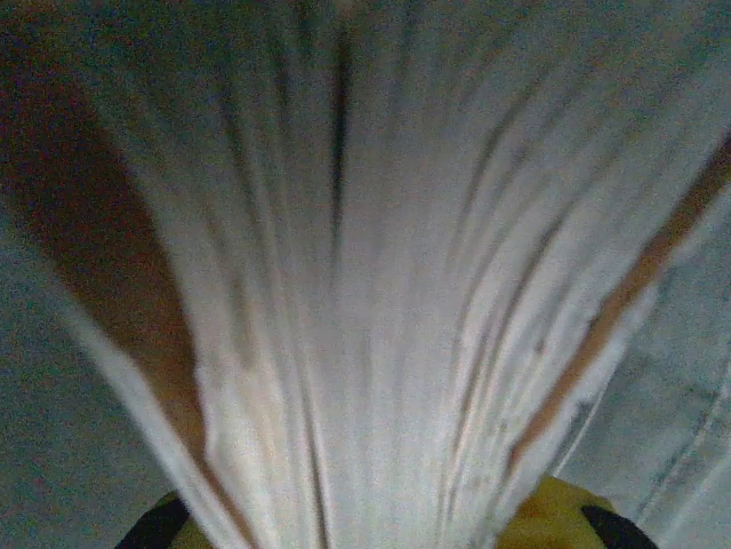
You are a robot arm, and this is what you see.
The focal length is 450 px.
[INFO] estimated depth of point (547, 488): 7 cm.
